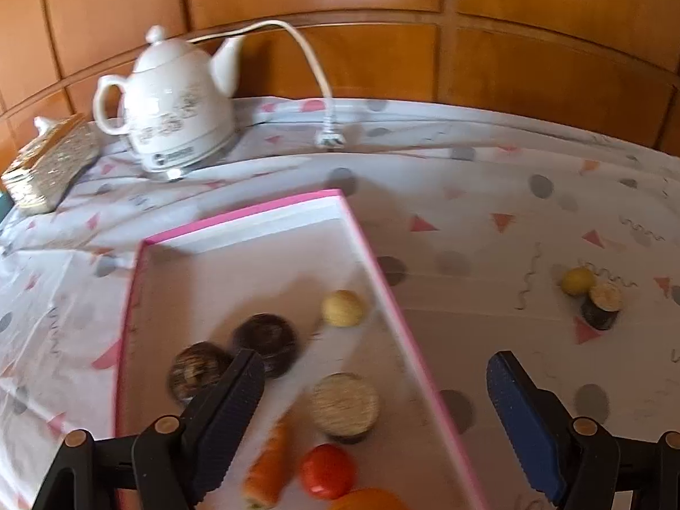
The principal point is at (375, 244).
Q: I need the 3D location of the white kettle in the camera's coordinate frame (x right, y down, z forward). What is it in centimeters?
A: (-22.9, -19.6, 32.3)
